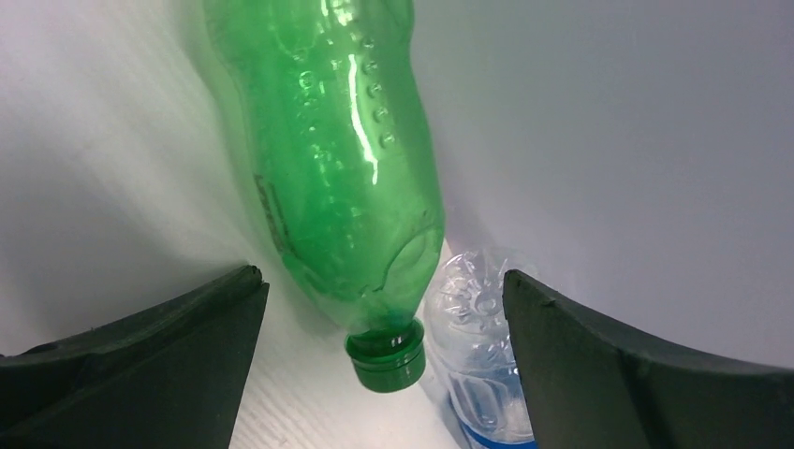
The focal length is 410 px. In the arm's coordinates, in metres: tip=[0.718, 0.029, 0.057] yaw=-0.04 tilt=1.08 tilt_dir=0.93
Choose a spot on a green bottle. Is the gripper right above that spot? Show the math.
Green bottle: at (316, 53)
Going straight down, the gripper lands at: (380, 275)
Error right in the image ≈ -0.041 m
Error up in the image ≈ 0.064 m
Image right, in the arm's axes = (cos(yaw), sin(yaw)) = (cos(-0.04), sin(-0.04)) = (0.999, -0.040)
Image up, in the arm's axes = (-sin(yaw), cos(yaw)) = (0.040, 0.999)
Move = error right × image right + error up × image up = -0.041 × (0.999, -0.040) + 0.064 × (0.040, 0.999) = (-0.038, 0.066) m
New position = tip + move = (0.718, 0.029) + (-0.038, 0.066) = (0.680, 0.095) m
Length of the move = √((-0.038)² + 0.066²) = 0.076 m
Lined up (within 0.02 m)? 0.076 ≥ 0.02, so no
